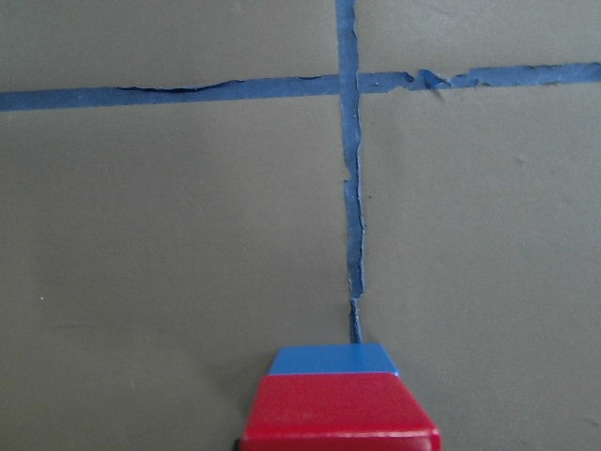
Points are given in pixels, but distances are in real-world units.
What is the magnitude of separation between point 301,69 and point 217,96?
0.044m

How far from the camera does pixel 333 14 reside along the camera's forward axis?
0.710ft

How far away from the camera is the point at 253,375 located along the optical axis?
0.685ft

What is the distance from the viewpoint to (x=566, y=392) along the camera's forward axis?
203 mm

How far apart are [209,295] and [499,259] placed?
0.139 meters

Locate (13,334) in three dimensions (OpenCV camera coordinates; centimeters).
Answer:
(-14.2, 5.2, 21.4)

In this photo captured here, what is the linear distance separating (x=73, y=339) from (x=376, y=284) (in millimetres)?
150

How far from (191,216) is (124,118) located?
0.196ft

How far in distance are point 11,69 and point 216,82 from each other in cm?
10.6

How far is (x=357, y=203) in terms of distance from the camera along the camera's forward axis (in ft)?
0.692

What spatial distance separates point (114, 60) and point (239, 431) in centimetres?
19.3

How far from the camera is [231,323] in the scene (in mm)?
211

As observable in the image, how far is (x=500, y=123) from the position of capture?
0.690 feet

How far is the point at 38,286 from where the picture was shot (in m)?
0.215

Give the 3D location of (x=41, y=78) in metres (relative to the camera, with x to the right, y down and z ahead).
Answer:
(-0.131, -0.076, 0.221)

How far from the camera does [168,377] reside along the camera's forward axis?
0.690ft

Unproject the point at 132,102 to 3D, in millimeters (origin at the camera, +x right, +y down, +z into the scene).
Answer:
(-84, -63, 218)

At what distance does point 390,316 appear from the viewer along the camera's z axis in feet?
0.681
